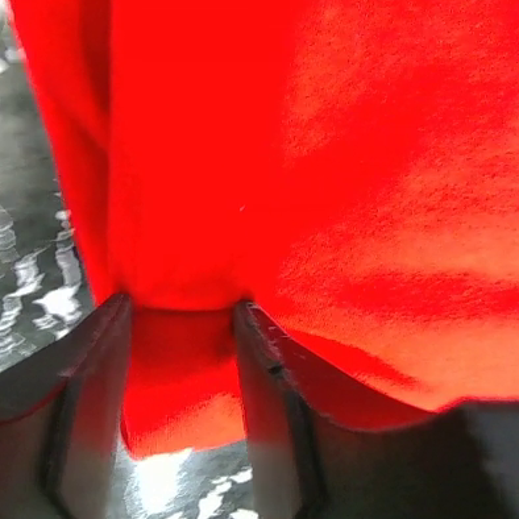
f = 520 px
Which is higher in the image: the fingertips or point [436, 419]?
the fingertips

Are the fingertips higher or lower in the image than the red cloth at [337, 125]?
lower

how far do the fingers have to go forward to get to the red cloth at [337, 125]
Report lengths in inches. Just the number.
0.8

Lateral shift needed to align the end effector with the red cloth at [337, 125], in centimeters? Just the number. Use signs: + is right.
3.8

